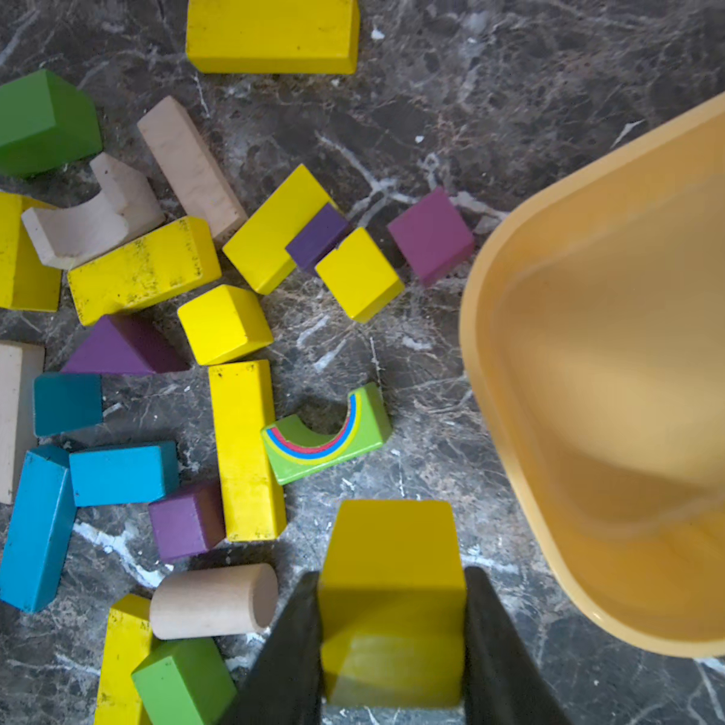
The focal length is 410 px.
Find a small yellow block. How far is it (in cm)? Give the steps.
Pixel: (364, 283)
Edges: (333, 295), (385, 258)
Size in the image = √((385 - 333)² + (295 - 258)²) = 64 px
Physical size ≈ 3.0 cm
Depth = focal length · physical size / size in the image = 410 · 3.0 / 64 = 19.2 cm
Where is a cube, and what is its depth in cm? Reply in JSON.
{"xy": [26, 127], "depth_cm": 21.5}
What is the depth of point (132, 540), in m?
0.248
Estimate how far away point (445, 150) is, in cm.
21.3
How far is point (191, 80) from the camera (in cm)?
23.2
